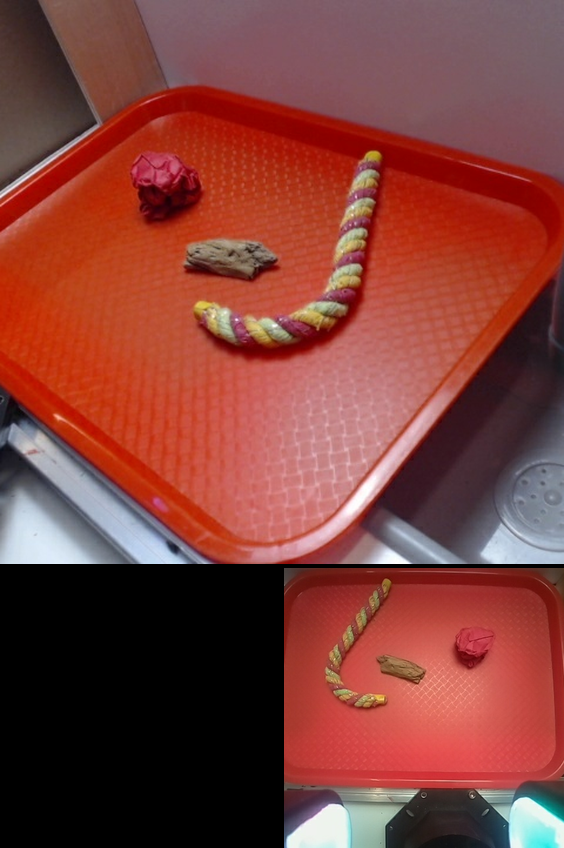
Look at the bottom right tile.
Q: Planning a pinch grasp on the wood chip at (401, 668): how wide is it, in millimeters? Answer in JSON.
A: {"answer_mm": 23}
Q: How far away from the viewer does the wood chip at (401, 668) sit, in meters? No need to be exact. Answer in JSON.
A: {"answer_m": 0.28}
